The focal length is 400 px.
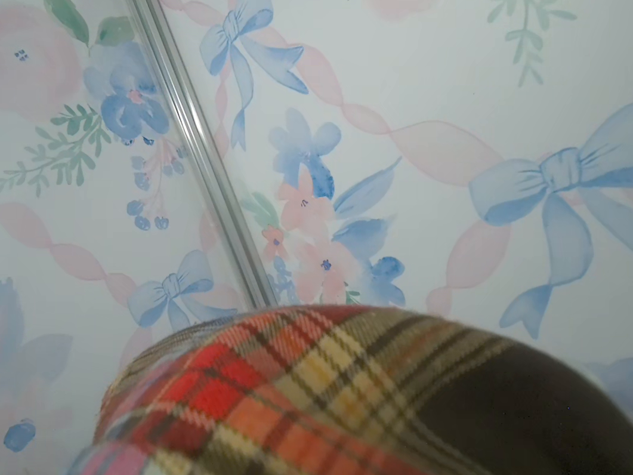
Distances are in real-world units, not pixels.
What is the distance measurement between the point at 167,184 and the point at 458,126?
1.248 ft

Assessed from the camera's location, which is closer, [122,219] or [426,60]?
[426,60]

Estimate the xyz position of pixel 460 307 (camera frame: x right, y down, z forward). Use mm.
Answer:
(146, 71, 461)

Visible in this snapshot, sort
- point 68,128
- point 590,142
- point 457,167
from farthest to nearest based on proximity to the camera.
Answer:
point 68,128 → point 457,167 → point 590,142

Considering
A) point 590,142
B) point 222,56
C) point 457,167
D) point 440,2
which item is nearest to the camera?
point 590,142

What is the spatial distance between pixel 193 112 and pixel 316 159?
21.7 cm

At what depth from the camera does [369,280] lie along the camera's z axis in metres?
0.520

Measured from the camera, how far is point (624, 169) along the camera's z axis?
1.159ft

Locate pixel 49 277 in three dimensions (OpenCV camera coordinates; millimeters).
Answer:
(-312, 43, 416)

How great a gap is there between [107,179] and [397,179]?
361mm

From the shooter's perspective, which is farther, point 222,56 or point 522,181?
point 222,56

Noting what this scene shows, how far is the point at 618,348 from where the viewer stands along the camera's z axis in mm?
391

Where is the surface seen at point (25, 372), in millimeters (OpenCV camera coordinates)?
(-317, 138, 381)

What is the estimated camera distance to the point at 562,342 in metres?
0.414

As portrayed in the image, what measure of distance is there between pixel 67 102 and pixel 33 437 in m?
0.380

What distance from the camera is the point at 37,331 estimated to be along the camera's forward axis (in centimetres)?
39.7

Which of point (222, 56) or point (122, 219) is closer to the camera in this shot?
point (122, 219)

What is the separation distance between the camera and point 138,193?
0.523 metres

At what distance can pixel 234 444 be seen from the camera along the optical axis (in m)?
0.067

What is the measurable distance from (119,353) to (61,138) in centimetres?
26.5

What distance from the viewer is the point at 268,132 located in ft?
1.767

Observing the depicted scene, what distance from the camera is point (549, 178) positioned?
0.381 metres

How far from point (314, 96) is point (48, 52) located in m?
0.341
